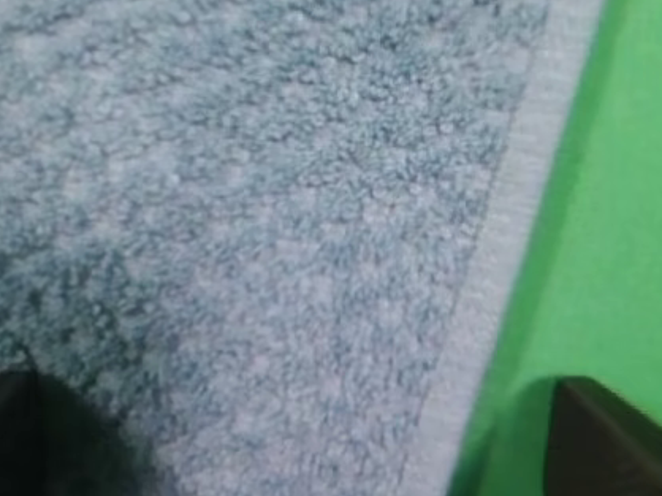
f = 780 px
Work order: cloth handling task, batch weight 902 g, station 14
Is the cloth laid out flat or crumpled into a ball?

Laid out flat

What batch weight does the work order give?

902 g

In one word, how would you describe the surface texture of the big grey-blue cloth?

Fuzzy

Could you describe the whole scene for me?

A grey-blue, towel-like cloth with a paler, smoother border fills most of the view. It lies on a bright green surface that shows along the right side. Dark, blurry shapes, probably the gripper's fingers, poke in at the two lower corners.

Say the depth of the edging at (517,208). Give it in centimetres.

About 11.9 centimetres.

